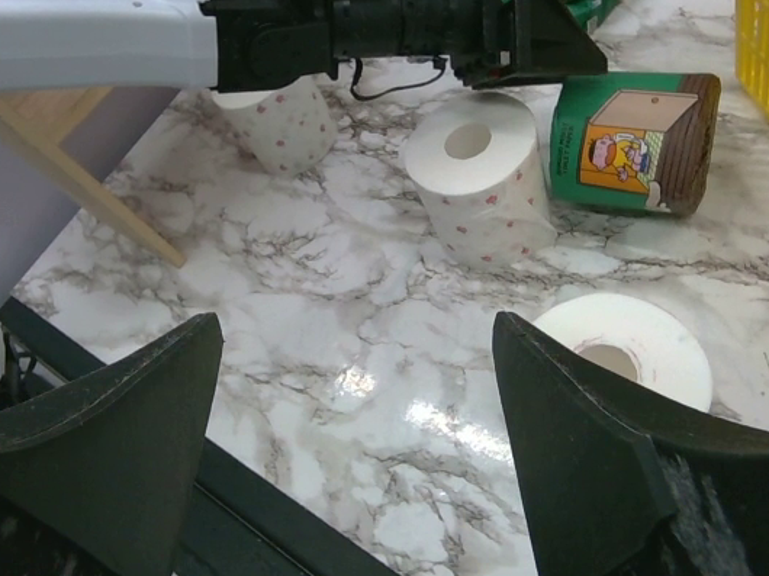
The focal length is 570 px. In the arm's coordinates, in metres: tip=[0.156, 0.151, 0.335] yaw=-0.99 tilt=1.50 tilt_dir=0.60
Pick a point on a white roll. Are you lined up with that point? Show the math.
White roll: at (475, 169)
Going straight down, the gripper lands at: (528, 536)
Gap right in the picture ≈ 0.015 m, ignoring height (the point only appears left of the landing spot because of the viewpoint)
Gap up in the picture ≈ 0.240 m
Picture right, in the arm's axes = (cos(yaw), sin(yaw)) = (cos(-0.99), sin(-0.99)) = (0.549, -0.836)
Picture up, in the arm's axes = (-sin(yaw), cos(yaw)) = (0.836, 0.549)
Move = gap right * picture right + gap up * picture up = 0.015 * (0.549, -0.836) + 0.240 * (0.836, 0.549) = (0.209, 0.119) m
Target = tip + move = (0.156, 0.151) + (0.209, 0.119) = (0.365, 0.270) m
Distance to move = sqrt(0.209^2 + 0.119^2) = 0.241 m
Lined up (within 0.02 m)? 0.241 >= 0.02, so no
